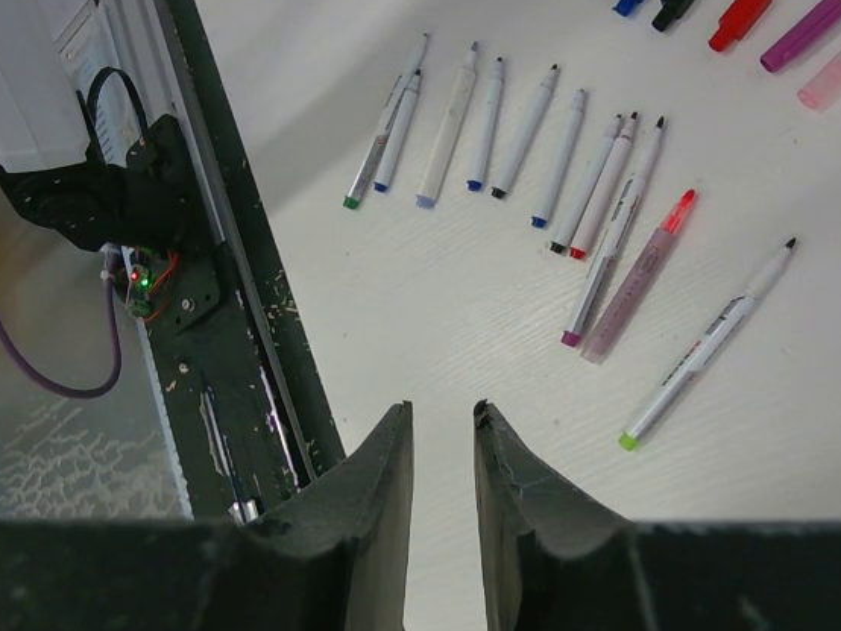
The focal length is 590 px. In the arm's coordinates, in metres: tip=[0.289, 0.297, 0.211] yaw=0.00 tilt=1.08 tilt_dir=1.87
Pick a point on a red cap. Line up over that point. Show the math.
Red cap: at (752, 0)
Spot straight below the gripper: (619, 410)
Error right in the picture ≈ 0.077 m
Error up in the picture ≈ 0.207 m
Picture right, in the arm's axes = (cos(yaw), sin(yaw)) = (cos(0.00), sin(0.00)) = (1.000, 0.000)
Picture up, in the arm's axes = (-sin(yaw), cos(yaw)) = (0.000, 1.000)
Move = error right × picture right + error up × picture up = 0.077 × (1.000, 0.000) + 0.207 × (0.000, 1.000) = (0.077, 0.207) m
New position = tip + move = (0.289, 0.297) + (0.077, 0.207) = (0.366, 0.504) m
Length of the move = √(0.077² + 0.207²) = 0.221 m
Lined up already (within 0.02 m)? 0.221 ≥ 0.02, so no
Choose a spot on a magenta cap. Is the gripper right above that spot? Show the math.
Magenta cap: at (831, 9)
Spot straight below the gripper: (619, 410)
Error right in the picture ≈ 0.110 m
Error up in the picture ≈ 0.191 m
Picture right, in the arm's axes = (cos(yaw), sin(yaw)) = (cos(0.00), sin(0.00)) = (1.000, 0.000)
Picture up, in the arm's axes = (-sin(yaw), cos(yaw)) = (0.000, 1.000)
Move = error right × picture right + error up × picture up = 0.110 × (1.000, 0.000) + 0.191 × (0.000, 1.000) = (0.110, 0.191) m
New position = tip + move = (0.289, 0.297) + (0.110, 0.191) = (0.399, 0.488) m
Length of the move = √(0.110² + 0.191²) = 0.220 m
Lined up (within 0.02 m)? 0.220 ≥ 0.02, so no
